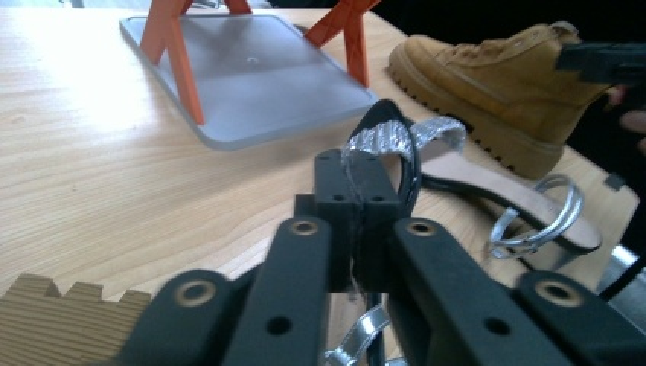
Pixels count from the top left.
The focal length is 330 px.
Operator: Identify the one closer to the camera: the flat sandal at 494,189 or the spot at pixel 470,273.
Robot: It looks like the spot at pixel 470,273 is nearer.
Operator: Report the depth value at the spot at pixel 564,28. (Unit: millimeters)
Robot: 367 millimeters.
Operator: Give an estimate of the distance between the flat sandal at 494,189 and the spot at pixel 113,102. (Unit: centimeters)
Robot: Looks like 37.8 centimeters.
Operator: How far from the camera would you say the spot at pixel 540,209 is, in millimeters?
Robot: Somewhere near 302 millimeters.
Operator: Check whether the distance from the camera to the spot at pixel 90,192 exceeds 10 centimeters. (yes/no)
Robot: Yes
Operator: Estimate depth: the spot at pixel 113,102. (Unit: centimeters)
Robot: 31.2 centimeters or so.
